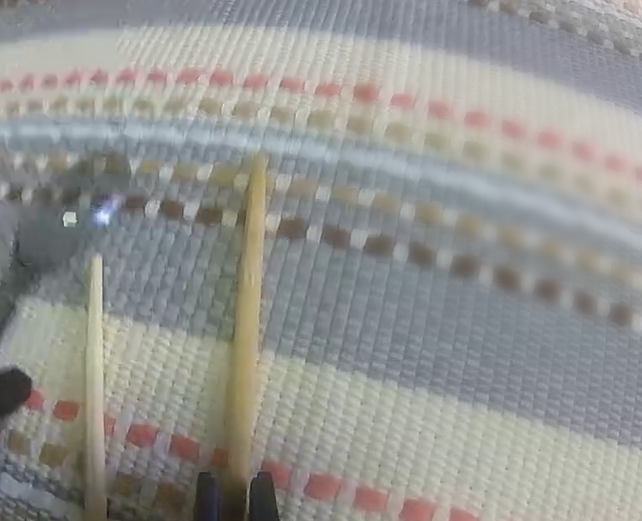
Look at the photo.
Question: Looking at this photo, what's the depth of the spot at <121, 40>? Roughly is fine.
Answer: 0.20 metres

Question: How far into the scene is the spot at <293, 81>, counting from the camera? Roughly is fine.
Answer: 0.18 metres

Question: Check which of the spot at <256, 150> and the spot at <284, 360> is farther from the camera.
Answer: the spot at <256, 150>

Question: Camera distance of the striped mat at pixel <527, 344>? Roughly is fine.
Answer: 0.14 metres

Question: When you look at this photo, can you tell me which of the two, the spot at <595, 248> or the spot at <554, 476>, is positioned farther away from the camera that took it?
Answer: the spot at <595, 248>

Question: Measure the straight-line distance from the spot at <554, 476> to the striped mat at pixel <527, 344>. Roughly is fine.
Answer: 0.04 metres

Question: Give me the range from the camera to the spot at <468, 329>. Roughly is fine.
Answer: 0.14 metres

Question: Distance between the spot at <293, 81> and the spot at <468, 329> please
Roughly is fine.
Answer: 0.10 metres

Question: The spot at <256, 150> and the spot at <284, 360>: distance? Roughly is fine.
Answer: 0.07 metres

